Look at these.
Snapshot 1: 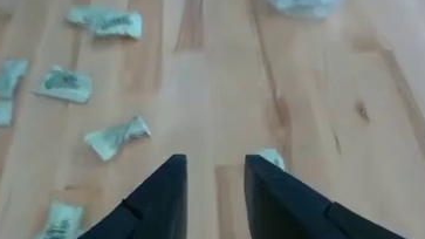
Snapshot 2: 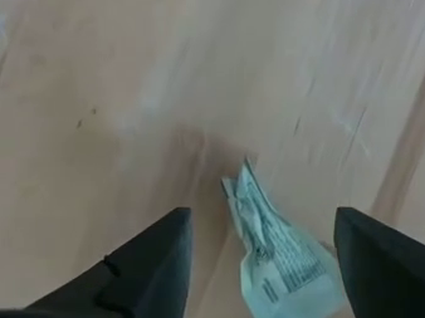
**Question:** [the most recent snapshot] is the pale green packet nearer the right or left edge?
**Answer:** Right.

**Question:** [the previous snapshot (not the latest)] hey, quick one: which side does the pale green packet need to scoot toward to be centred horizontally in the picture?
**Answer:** Right.

